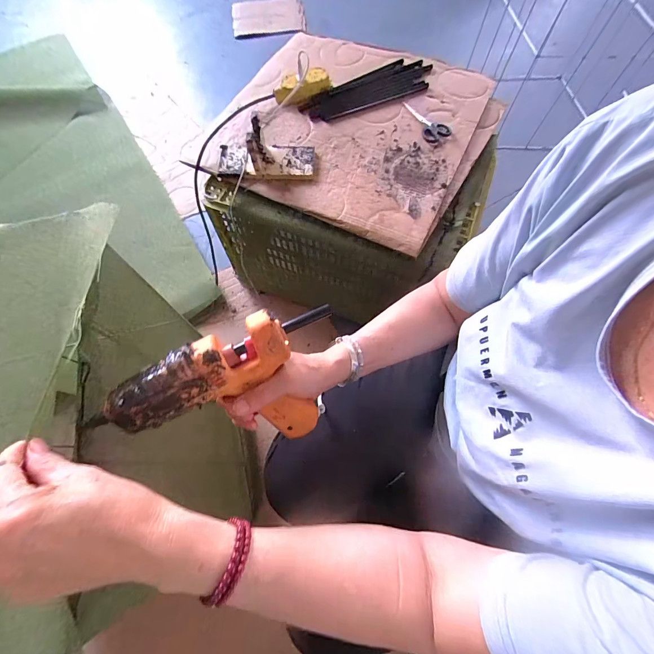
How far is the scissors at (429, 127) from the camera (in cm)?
74.0
